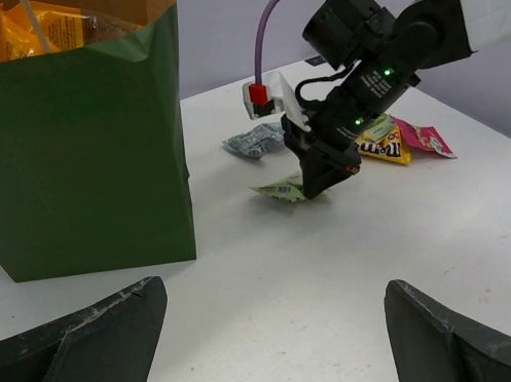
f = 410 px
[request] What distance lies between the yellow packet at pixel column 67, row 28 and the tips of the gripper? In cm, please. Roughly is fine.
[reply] approx 37 cm
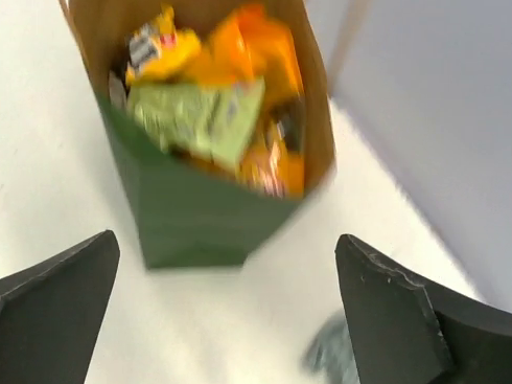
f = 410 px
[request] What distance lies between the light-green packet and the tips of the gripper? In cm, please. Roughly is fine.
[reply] approx 15 cm
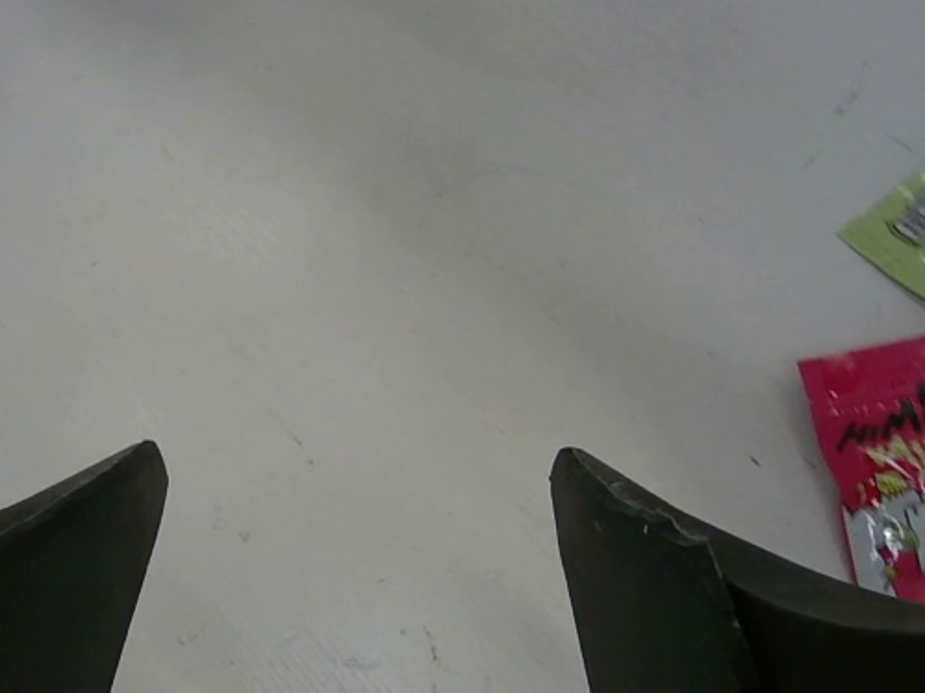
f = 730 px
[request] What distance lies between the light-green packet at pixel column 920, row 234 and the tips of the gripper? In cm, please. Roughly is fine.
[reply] approx 31 cm
